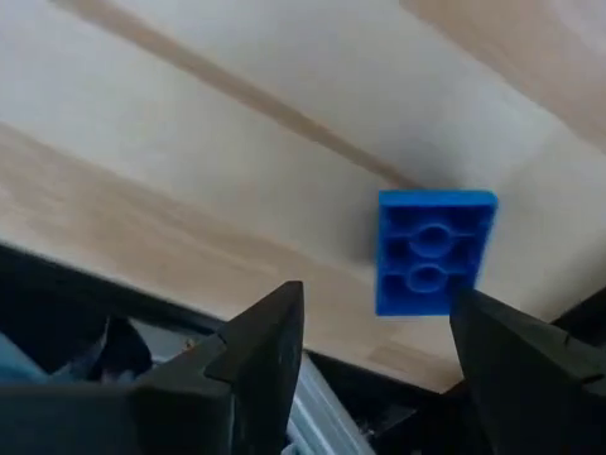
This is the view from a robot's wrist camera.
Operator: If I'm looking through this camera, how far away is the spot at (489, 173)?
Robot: 0.132 m.
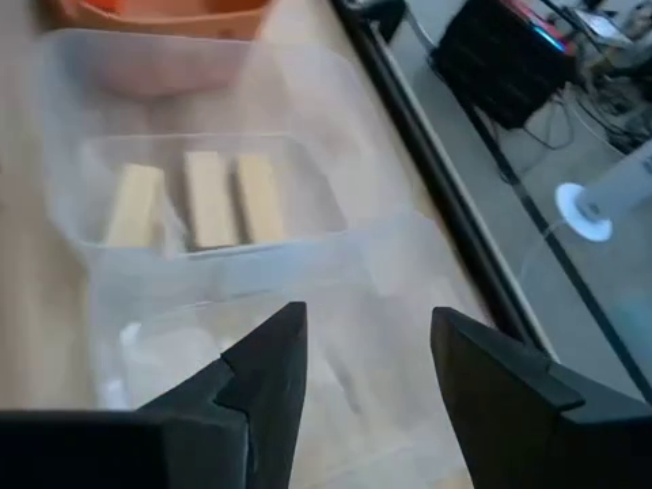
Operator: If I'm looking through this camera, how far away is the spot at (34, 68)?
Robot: 0.320 m.
